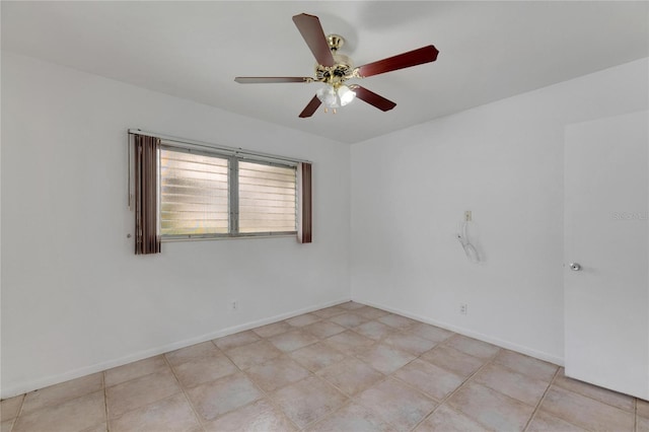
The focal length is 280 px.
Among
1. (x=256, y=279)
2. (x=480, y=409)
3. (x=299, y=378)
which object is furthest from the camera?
(x=256, y=279)

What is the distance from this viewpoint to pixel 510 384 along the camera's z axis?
7.43 feet

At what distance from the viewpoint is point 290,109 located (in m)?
3.17

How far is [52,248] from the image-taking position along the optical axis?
7.52 feet

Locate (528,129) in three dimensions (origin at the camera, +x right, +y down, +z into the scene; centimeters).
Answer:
(201, -85, 277)

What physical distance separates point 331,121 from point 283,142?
700 millimetres

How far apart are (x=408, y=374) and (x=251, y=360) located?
143cm

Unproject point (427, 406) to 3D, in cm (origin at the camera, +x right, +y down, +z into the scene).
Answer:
(73, 136, 201)

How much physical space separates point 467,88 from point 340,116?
1.37 m

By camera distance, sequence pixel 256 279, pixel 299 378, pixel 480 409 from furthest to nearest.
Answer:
1. pixel 256 279
2. pixel 299 378
3. pixel 480 409

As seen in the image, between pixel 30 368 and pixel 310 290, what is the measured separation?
2.82 metres

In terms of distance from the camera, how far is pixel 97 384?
2.27 metres

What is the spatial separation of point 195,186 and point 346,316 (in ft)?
8.33

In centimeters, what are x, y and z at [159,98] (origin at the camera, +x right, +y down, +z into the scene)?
(-164, -117, 281)

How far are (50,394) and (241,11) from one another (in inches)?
121

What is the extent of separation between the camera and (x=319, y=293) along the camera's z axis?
13.8 ft

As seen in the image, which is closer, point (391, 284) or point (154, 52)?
point (154, 52)

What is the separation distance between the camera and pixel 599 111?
2.41 meters

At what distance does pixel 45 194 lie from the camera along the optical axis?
7.45ft

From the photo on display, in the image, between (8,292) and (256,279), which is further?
(256,279)

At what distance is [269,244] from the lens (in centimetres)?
364

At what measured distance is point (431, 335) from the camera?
324 centimetres

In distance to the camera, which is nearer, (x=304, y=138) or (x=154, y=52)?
(x=154, y=52)
